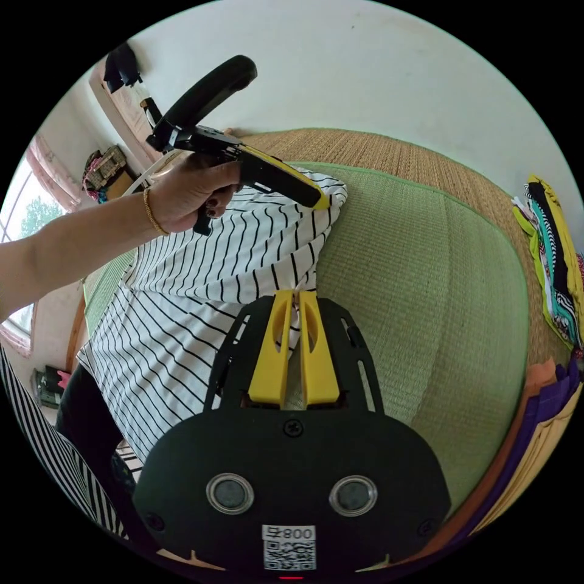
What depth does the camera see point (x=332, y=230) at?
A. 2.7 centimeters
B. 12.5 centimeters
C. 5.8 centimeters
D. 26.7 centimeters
D.
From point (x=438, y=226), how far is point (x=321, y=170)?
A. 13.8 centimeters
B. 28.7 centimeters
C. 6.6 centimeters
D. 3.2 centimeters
B.
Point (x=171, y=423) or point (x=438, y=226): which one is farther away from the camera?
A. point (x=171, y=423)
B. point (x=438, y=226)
B.
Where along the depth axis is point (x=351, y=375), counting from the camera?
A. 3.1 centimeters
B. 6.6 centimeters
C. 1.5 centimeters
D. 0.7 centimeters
B.
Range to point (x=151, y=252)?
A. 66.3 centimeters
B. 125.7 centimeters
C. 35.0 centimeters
C.
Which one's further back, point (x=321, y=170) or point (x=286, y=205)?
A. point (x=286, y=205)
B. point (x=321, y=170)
B.
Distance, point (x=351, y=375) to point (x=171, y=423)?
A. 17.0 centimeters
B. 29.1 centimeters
B.
